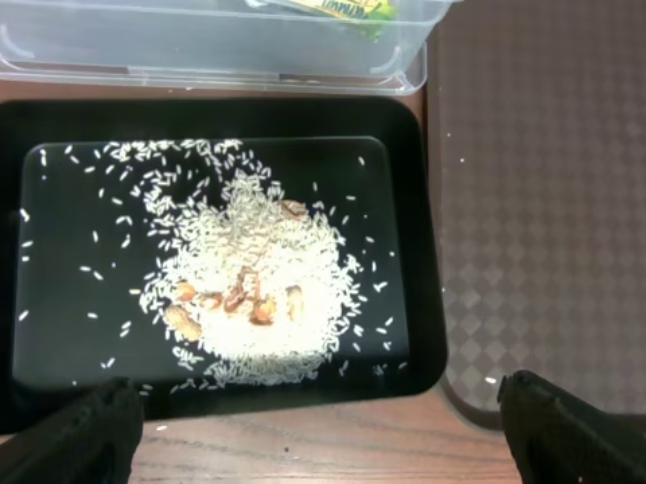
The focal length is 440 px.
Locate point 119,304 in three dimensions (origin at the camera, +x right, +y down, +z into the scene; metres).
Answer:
(-0.129, 0.040, 0.273)

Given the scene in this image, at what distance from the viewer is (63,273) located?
0.896 ft

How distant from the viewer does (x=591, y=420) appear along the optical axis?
0.229 feet

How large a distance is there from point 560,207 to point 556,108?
0.268 ft

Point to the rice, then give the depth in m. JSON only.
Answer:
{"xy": [253, 288], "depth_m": 0.283}

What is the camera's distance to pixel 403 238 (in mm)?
305

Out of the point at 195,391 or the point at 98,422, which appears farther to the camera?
the point at 195,391

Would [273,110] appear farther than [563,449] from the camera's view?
Yes

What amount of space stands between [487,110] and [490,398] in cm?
21.0

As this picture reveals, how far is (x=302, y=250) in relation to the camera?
29.4 cm

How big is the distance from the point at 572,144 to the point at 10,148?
0.40 m

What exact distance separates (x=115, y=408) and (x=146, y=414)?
0.645ft

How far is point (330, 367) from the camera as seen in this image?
28.4 cm

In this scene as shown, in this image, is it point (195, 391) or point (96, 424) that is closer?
point (96, 424)

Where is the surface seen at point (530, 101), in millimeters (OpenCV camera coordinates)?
(162, -110, 342)

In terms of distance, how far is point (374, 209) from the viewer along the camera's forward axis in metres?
0.31

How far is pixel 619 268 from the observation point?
32.4 cm

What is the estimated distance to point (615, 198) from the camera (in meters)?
0.34
